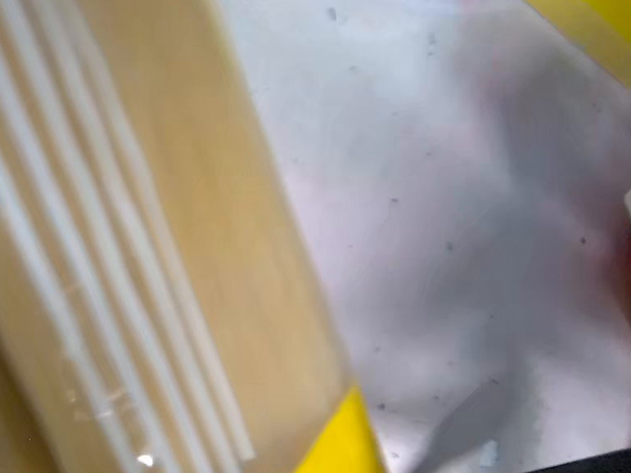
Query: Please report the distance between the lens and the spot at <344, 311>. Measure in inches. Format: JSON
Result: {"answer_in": 6.9}
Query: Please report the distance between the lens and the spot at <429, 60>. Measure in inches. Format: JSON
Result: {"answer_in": 8.6}
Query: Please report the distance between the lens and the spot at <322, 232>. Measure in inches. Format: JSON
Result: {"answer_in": 6.8}
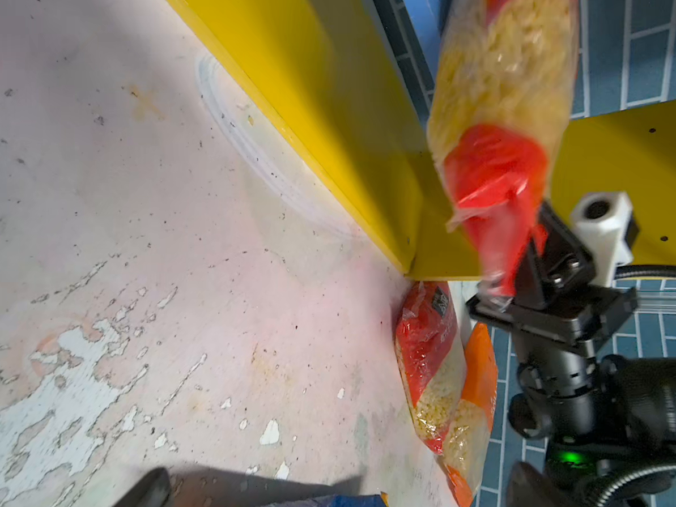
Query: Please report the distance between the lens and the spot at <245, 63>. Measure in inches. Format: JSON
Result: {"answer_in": 10.7}
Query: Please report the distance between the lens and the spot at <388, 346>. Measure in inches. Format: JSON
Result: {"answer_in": 18.5}
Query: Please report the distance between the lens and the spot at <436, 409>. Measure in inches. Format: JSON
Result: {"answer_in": 20.4}
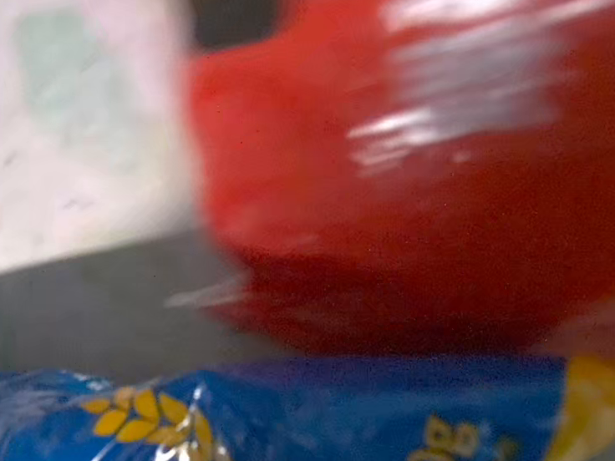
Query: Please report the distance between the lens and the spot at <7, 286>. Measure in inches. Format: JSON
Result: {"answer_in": 6.3}
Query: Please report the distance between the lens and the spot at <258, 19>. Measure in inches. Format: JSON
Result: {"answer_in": 4.8}
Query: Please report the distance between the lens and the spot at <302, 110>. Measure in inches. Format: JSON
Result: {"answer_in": 4.7}
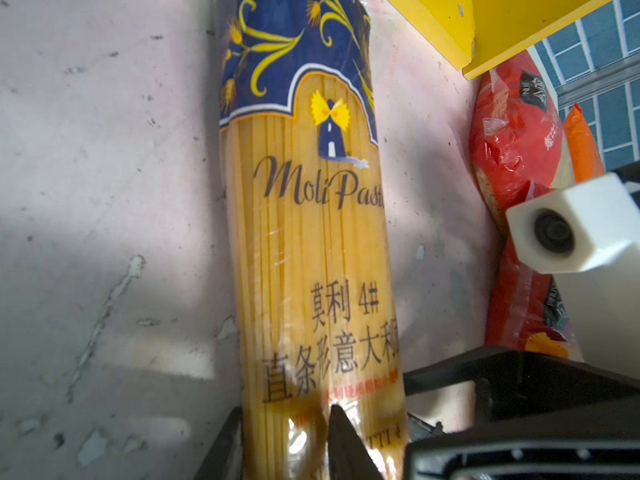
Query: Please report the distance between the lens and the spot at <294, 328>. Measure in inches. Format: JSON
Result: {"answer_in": 3.2}
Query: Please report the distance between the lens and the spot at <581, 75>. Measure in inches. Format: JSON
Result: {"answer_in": 25.6}
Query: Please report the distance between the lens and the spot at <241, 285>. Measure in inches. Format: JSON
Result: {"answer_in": 3.2}
